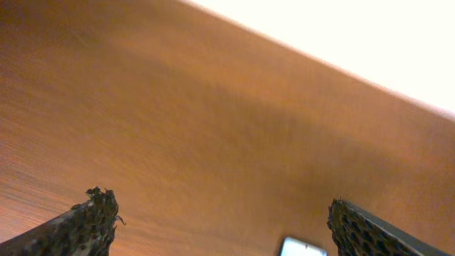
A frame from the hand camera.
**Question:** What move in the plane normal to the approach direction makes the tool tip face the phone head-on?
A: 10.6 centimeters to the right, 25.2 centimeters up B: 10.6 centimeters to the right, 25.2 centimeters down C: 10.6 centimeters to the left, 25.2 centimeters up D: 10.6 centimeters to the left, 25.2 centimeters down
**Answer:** B: 10.6 centimeters to the right, 25.2 centimeters down

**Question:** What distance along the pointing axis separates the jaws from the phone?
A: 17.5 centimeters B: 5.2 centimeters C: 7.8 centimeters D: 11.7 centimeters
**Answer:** A: 17.5 centimeters

